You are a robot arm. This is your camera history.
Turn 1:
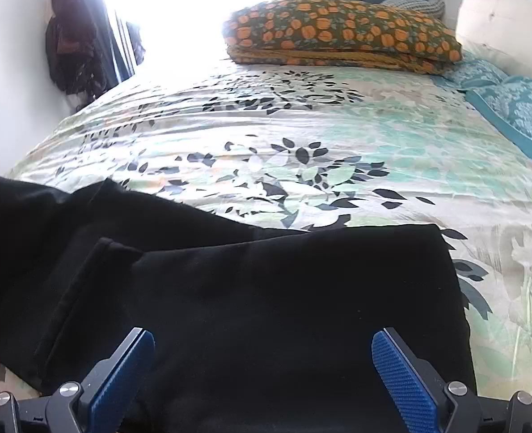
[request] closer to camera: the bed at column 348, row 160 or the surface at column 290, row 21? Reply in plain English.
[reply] Between the surface at column 290, row 21 and the bed at column 348, row 160, the nearer to the camera turns out to be the bed at column 348, row 160.
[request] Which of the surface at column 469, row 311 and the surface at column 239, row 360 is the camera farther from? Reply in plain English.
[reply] Checking the surface at column 469, row 311 against the surface at column 239, row 360, the farther from the camera turns out to be the surface at column 469, row 311.
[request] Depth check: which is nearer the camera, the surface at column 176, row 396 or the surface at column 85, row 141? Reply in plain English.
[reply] Comparing the surface at column 176, row 396 with the surface at column 85, row 141, the nearer to the camera is the surface at column 176, row 396.
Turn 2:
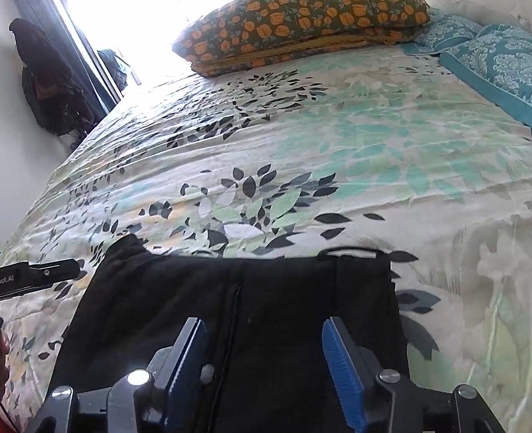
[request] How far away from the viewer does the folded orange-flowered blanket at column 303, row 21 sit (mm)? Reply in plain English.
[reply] Along the camera's viewing axis, the folded orange-flowered blanket at column 303, row 21 is 777 mm out.
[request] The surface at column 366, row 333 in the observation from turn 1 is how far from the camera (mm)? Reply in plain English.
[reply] From the lens, the surface at column 366, row 333 in the observation from turn 1 is about 152 mm away.
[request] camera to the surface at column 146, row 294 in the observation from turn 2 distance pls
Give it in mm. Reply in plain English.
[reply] The surface at column 146, row 294 in the observation from turn 2 sits 225 mm from the camera.
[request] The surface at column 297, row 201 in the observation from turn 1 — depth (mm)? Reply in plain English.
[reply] The depth at the surface at column 297, row 201 in the observation from turn 1 is 291 mm.
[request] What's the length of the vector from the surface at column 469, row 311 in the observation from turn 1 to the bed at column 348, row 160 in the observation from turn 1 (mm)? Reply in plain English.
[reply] As the crow flies, the surface at column 469, row 311 in the observation from turn 1 to the bed at column 348, row 160 in the observation from turn 1 is 255 mm.
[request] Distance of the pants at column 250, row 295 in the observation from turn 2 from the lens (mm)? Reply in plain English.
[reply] The pants at column 250, row 295 in the observation from turn 2 appears at a camera distance of 178 mm.
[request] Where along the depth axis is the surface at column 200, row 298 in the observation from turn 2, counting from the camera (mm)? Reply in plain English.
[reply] The surface at column 200, row 298 in the observation from turn 2 is at a depth of 193 mm.
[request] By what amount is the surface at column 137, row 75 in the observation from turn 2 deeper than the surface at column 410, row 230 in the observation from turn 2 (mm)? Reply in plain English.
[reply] The offset in depth of the surface at column 137, row 75 in the observation from turn 2 relative to the surface at column 410, row 230 in the observation from turn 2 is 2573 mm.
